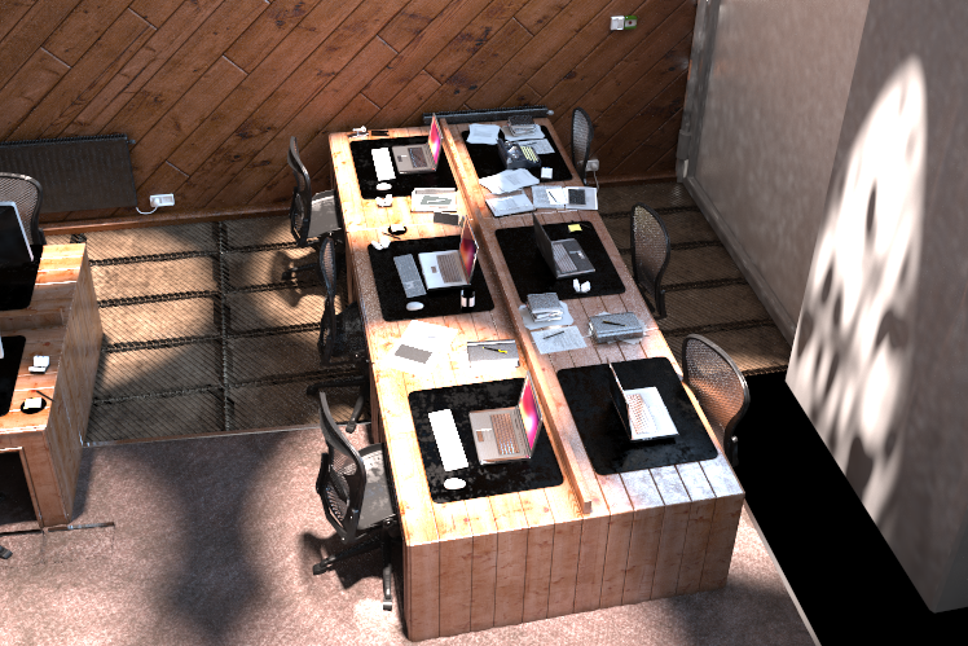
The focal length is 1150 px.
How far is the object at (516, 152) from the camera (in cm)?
853.8
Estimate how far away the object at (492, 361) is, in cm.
662.6
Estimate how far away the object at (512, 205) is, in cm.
803.3
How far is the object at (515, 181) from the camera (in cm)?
831.1
